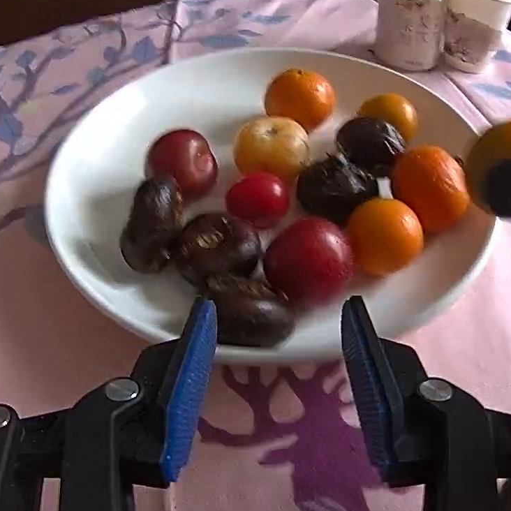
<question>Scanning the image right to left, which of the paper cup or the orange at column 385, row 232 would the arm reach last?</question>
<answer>the orange</answer>
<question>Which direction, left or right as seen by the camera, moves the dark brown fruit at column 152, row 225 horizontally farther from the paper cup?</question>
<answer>left</answer>
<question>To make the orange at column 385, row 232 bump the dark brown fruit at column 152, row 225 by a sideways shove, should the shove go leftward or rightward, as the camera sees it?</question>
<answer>leftward</answer>
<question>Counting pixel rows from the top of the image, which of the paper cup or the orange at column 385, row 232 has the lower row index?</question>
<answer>the paper cup</answer>
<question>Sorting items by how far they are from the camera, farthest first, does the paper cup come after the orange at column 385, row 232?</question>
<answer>no</answer>
